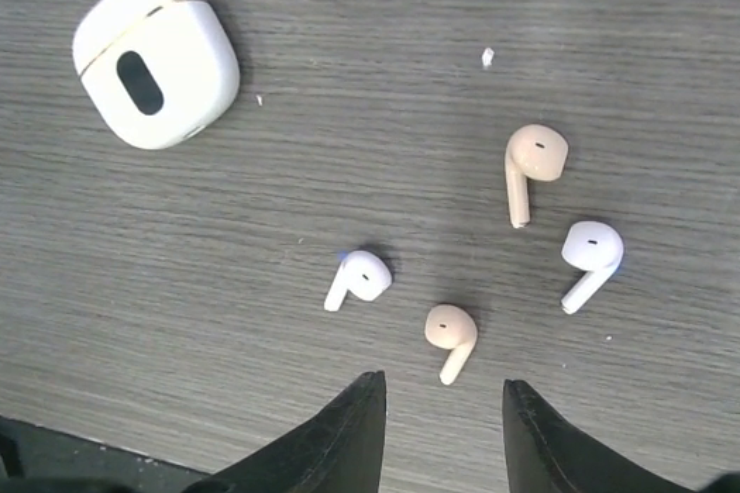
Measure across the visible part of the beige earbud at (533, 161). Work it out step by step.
Actual span ≈ 3.1 cm
Endpoints: (512, 225), (545, 127)
Apparent span = √((545 − 512)² + (225 − 127)²) = 103 px
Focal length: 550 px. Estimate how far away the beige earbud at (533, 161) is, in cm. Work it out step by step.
Depth = focal length × actual span ÷ apparent span = 550 × 3.1 ÷ 103 = 16.6 cm
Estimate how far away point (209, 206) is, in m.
0.209
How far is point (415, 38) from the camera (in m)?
0.167
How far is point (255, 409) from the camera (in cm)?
24.2
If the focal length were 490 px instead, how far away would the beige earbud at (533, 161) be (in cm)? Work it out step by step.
Depth = focal length × actual span ÷ apparent span = 490 × 3.1 ÷ 103 = 14.7 cm
